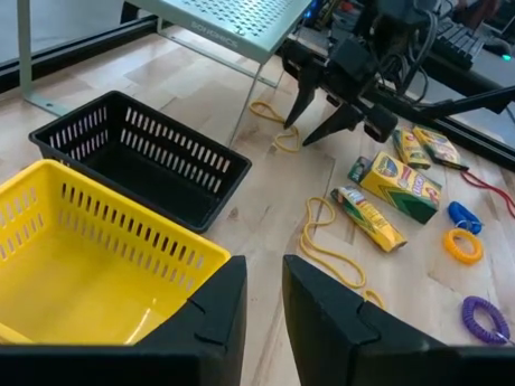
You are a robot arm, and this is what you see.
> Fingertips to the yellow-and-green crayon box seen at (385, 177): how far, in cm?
40.2 centimeters
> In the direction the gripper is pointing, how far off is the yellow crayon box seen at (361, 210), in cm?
28.4 centimeters
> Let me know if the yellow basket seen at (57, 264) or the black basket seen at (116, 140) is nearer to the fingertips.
the yellow basket
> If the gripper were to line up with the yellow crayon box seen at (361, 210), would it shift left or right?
right
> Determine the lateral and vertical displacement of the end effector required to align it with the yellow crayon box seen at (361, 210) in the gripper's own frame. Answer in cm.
13.2 centimeters to the right, 9.0 centimeters down
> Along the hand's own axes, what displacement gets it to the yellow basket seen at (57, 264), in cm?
13.8 centimeters to the left, 7.4 centimeters down, 13.3 centimeters forward
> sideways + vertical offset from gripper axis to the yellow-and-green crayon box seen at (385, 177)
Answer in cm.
18.3 centimeters to the right, 6.9 centimeters down
